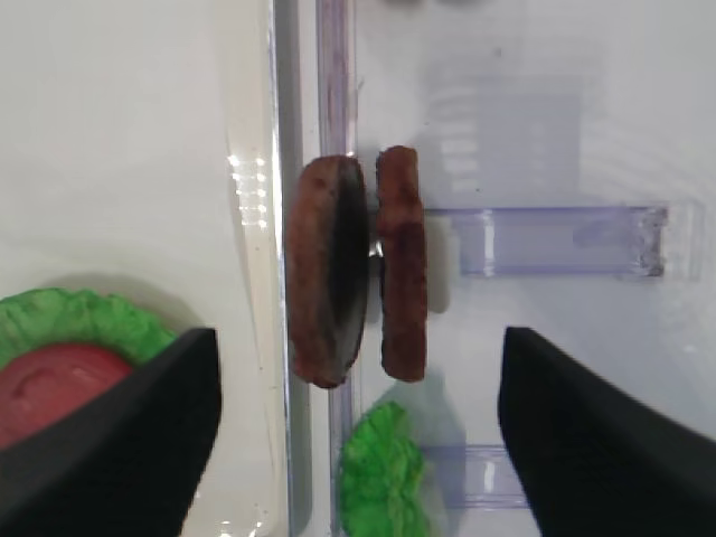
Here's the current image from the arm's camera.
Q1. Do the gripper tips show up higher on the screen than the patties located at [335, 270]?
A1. no

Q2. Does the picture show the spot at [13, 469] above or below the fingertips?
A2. below

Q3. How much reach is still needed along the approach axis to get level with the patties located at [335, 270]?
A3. about 7.2 cm

